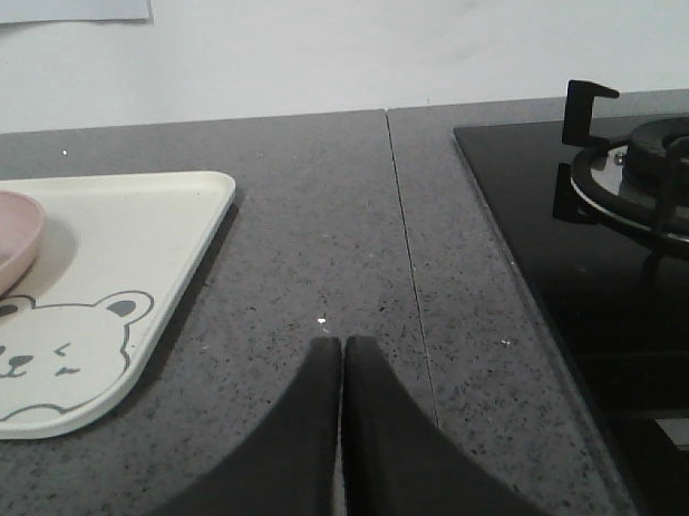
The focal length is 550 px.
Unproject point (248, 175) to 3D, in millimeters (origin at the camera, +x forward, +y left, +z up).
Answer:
(489, 86, 73)

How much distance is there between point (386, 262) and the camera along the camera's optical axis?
33.7 centimetres

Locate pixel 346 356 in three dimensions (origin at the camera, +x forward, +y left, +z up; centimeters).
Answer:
(10.7, 0.0, -1.9)

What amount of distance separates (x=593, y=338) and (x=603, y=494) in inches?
3.16

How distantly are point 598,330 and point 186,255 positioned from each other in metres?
0.24

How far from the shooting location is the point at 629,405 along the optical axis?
21.8 cm

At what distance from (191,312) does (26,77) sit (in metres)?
0.46

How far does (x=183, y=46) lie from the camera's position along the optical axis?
59.6cm

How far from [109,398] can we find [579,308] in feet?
0.73

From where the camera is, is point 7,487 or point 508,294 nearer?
point 7,487

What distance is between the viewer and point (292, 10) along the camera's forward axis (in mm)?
581

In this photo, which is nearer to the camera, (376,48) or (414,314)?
(414,314)

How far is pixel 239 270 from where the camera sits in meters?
0.34

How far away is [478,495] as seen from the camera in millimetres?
65

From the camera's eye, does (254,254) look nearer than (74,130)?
Yes

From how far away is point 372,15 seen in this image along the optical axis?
0.59 meters

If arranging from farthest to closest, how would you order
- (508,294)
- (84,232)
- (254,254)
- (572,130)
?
1. (572,130)
2. (84,232)
3. (254,254)
4. (508,294)

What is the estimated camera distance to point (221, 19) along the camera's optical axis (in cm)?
58.4

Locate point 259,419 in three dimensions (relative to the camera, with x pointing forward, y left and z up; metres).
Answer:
(0.236, 0.036, -0.068)

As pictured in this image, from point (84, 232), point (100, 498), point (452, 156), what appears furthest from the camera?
point (452, 156)

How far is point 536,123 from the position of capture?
53.9cm

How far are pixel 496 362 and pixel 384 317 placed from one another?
6.3cm

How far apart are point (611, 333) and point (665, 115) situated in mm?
402
